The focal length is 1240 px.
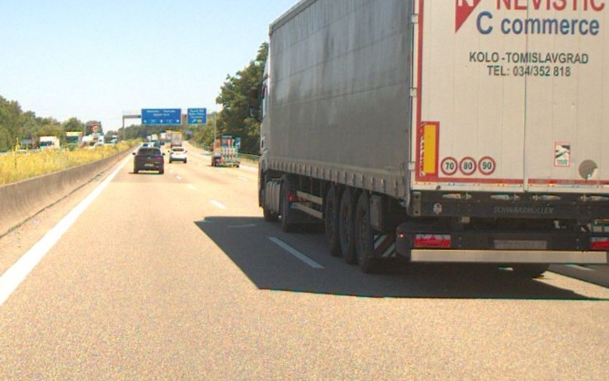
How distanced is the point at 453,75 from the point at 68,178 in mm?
35226

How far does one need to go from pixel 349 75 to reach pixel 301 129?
4.81 metres

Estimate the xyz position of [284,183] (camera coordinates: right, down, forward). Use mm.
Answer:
(-410, -126, 25998)

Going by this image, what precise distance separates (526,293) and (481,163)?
10.0 feet

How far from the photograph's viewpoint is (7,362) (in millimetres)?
9251

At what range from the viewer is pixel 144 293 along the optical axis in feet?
46.5

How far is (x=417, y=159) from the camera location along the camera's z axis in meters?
13.1

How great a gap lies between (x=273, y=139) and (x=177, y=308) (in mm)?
13628

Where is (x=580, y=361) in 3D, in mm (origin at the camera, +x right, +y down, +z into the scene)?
(2126, 1257, 10031)

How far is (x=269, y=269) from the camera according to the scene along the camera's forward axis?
17499 mm

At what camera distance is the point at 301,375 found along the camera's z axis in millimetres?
9103

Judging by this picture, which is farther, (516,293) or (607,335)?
(516,293)

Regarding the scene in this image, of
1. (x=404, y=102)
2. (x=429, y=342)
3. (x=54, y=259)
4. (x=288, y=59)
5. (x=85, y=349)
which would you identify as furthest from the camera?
(x=288, y=59)

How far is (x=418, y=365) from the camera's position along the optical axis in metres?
9.64

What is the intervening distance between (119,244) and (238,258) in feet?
10.6

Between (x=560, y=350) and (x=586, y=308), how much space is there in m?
3.14

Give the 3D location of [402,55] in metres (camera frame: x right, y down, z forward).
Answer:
(1.08, -1.44, 14.01)

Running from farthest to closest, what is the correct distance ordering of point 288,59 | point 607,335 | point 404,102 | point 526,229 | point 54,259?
point 288,59 > point 54,259 > point 526,229 > point 404,102 > point 607,335

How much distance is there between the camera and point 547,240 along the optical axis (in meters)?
14.0

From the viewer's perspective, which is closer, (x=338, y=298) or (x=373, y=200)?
(x=338, y=298)

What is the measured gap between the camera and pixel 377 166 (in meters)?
15.3

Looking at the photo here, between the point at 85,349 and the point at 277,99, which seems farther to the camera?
the point at 277,99

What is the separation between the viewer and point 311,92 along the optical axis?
21.1 m
